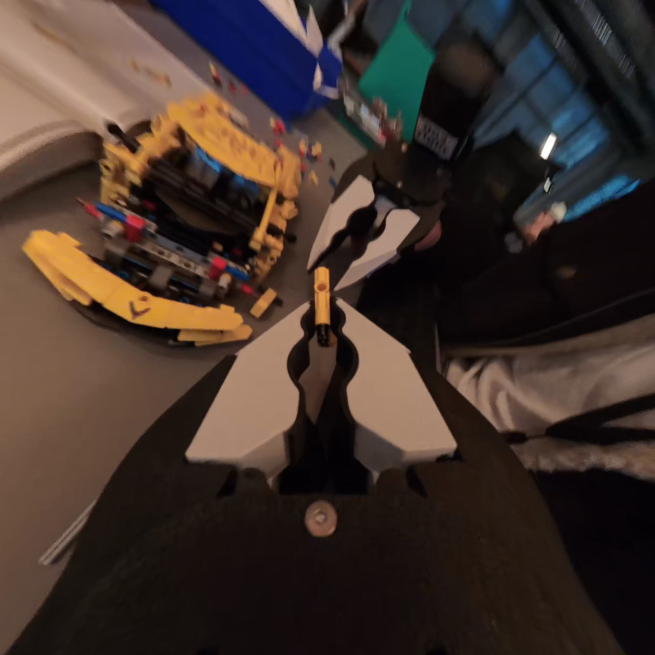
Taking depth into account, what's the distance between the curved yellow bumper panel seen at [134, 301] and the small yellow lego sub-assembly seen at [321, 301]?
9.3 cm
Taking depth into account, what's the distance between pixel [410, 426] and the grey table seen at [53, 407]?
15.2 cm
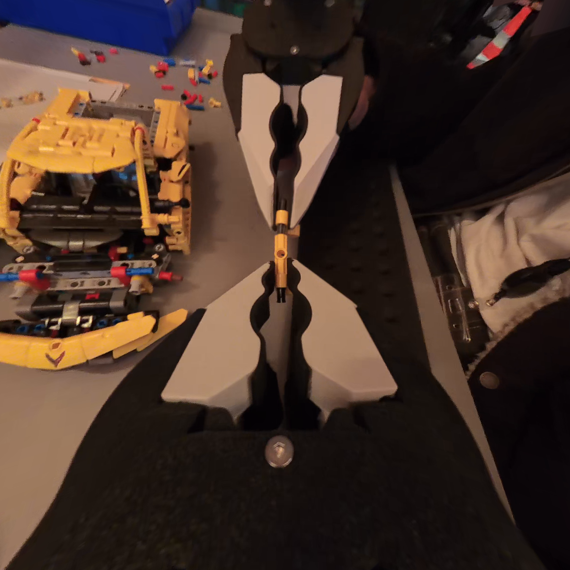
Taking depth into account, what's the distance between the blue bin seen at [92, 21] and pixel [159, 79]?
13.2 cm
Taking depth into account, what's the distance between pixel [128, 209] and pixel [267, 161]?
10.5 cm
